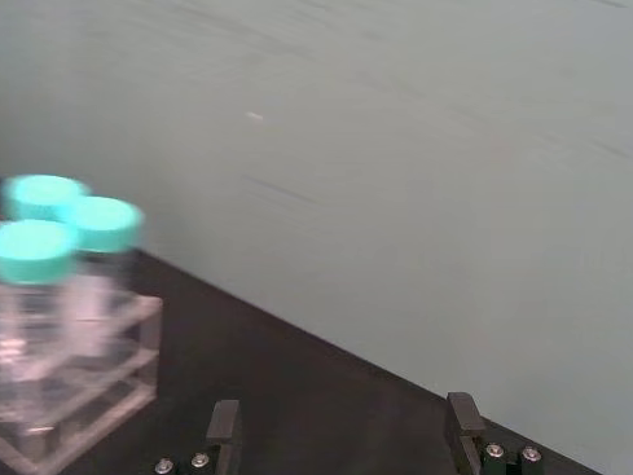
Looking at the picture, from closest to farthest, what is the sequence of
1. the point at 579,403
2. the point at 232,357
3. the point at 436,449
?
the point at 436,449, the point at 232,357, the point at 579,403

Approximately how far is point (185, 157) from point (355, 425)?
19.26 inches

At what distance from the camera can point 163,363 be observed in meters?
0.349

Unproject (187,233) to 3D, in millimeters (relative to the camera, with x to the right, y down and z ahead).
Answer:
(-192, -6, 762)

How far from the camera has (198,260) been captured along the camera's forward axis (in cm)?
77.3

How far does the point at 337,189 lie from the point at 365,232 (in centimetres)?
6.3

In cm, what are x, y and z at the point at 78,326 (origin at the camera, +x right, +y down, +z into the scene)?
(-12.0, 4.5, 25.7)

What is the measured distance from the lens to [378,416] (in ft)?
1.139

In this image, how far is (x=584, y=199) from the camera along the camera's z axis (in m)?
0.503

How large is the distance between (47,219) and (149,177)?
52.0cm

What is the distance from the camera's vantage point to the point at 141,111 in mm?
716

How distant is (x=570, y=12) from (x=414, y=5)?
5.71 inches

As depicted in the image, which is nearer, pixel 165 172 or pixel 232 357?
pixel 232 357

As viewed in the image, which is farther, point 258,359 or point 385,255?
point 385,255

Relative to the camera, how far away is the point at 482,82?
508 millimetres

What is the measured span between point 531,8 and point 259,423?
43.0 centimetres

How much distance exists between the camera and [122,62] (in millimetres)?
700

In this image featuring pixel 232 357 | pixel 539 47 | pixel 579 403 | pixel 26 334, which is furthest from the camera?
pixel 579 403

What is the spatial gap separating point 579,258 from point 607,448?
246 mm

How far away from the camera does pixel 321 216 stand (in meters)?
0.651

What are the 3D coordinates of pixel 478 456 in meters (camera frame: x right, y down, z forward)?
(0.043, 0.059, 0.135)

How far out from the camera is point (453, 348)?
63.6 centimetres

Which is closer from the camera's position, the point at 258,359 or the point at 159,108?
the point at 258,359
